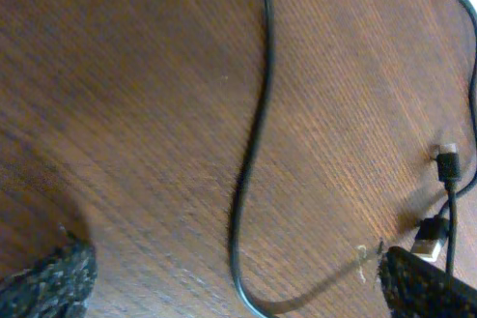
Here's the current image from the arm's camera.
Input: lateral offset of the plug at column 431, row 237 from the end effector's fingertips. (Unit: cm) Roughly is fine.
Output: 11 centimetres to the right
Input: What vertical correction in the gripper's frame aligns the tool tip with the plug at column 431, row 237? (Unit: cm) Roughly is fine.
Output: 5 centimetres down
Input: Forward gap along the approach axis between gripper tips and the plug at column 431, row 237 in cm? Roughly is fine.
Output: 7 centimetres
